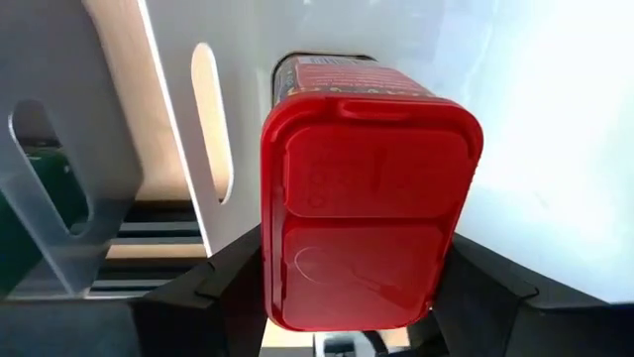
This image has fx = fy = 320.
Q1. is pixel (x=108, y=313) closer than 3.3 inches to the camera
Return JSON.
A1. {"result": true}

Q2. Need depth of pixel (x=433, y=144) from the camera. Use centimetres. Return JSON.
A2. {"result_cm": 6.5}

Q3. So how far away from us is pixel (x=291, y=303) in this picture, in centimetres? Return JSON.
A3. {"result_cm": 8.0}

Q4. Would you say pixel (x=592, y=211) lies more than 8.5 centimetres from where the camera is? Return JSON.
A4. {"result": true}

